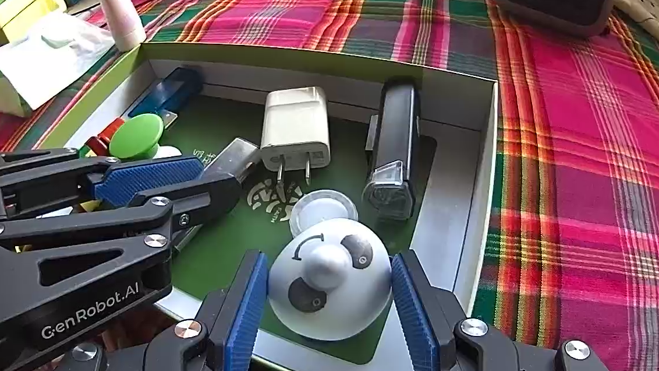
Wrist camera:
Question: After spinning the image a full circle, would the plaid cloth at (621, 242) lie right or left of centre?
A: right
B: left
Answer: A: right

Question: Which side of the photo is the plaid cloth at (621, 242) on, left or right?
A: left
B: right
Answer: B: right

